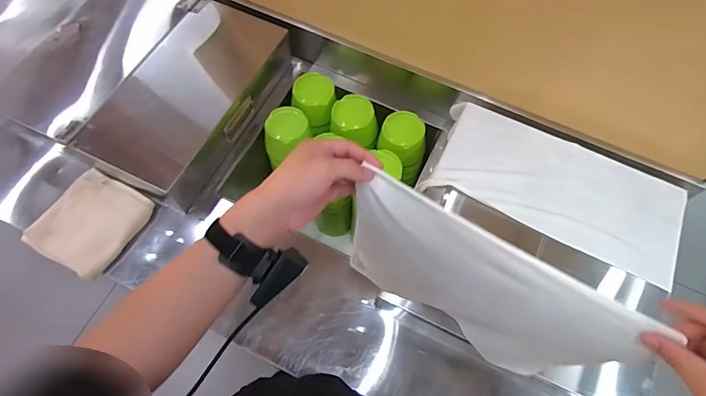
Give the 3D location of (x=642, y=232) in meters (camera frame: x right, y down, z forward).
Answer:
(0.506, 0.060, 0.735)

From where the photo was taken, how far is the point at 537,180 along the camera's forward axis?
78.7cm

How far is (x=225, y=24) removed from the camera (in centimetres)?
93.7

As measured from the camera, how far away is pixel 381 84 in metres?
1.04

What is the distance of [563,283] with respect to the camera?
0.44m

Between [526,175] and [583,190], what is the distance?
105mm

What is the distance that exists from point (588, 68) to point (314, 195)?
62.0cm

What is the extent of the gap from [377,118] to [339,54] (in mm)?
204

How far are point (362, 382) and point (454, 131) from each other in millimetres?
494

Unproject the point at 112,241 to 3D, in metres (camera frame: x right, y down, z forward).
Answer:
(-0.440, 0.079, 0.786)

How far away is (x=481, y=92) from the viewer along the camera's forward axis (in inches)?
34.94

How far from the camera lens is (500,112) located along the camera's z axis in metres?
0.90

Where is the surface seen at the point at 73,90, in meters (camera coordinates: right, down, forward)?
(-0.755, -0.291, 1.167)

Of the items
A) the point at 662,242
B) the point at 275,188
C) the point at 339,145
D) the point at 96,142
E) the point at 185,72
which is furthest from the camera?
the point at 185,72

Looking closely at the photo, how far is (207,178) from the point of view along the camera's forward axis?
86.8 cm

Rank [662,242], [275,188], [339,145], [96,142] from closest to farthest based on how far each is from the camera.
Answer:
[275,188] → [339,145] → [662,242] → [96,142]

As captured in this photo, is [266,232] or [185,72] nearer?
[266,232]

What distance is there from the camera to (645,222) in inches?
29.42

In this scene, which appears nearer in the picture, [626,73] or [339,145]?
[339,145]

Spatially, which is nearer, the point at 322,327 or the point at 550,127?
the point at 322,327

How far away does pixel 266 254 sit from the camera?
45.2cm

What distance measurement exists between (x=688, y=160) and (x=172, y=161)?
3.441ft

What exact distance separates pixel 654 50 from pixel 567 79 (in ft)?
0.46
